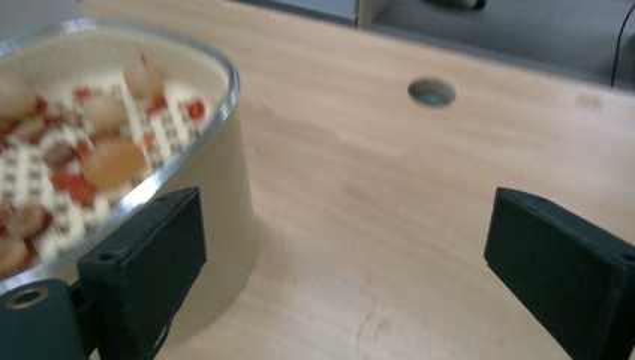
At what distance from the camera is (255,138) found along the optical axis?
306mm

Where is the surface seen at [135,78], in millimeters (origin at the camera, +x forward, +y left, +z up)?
(177, 99, 55)

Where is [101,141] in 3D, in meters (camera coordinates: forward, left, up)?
(0.155, 0.104, 0.018)

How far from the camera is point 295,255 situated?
0.764 feet

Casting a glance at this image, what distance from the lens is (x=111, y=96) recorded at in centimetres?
16.8

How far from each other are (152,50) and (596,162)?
0.35m

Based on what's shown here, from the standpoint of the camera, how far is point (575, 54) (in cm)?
136.1

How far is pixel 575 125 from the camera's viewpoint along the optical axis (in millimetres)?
307

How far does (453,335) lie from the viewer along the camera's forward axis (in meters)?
0.20

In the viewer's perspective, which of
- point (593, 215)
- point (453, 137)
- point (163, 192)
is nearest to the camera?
point (163, 192)

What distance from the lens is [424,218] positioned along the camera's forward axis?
25.0 cm

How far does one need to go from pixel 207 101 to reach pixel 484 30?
169.7cm

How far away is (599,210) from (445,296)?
0.15 metres

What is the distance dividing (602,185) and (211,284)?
0.31 metres

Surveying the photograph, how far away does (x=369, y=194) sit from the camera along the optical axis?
0.868ft

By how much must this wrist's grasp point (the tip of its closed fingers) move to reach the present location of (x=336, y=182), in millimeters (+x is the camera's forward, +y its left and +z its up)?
(160, -7, 4)

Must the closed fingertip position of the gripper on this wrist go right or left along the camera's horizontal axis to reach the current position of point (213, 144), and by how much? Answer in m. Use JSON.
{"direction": "left", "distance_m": 0.050}

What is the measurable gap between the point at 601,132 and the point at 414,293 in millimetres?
248

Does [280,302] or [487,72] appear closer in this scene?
[280,302]

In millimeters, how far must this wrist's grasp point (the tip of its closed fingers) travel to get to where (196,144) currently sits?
58

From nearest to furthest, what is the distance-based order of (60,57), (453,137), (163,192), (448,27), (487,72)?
(163,192) < (60,57) < (453,137) < (487,72) < (448,27)

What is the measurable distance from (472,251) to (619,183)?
14.8 cm

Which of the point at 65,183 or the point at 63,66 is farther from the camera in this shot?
the point at 63,66

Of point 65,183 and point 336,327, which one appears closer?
point 65,183

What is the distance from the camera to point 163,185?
4.44 inches

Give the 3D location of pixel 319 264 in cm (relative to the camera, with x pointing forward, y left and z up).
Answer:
(22.8, -0.2, -6.0)

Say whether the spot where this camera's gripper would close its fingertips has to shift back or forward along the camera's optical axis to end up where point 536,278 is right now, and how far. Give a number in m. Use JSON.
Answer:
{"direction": "back", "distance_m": 0.038}
